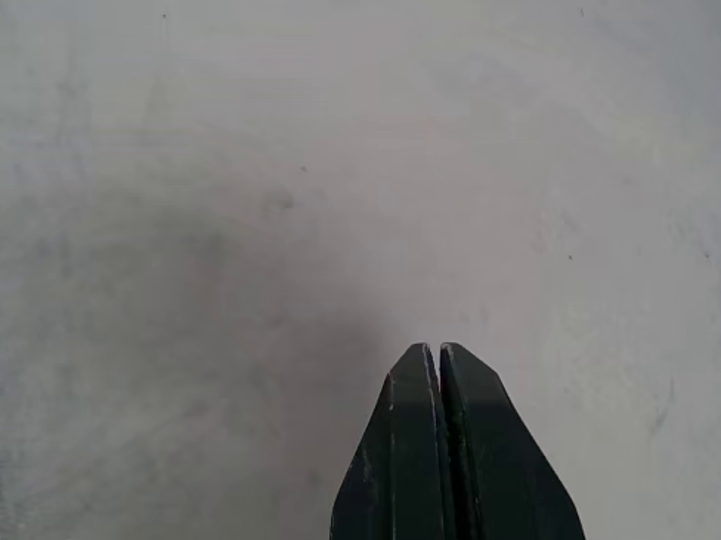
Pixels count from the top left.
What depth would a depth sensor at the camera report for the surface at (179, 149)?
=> Roughly 0.154m from the viewpoint.
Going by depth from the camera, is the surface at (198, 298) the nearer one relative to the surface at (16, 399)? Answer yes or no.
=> no
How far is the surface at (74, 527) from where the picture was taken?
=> Close to 0.110m.
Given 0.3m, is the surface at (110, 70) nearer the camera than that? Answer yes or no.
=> yes
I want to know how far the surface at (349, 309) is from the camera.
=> 0.156m or so.
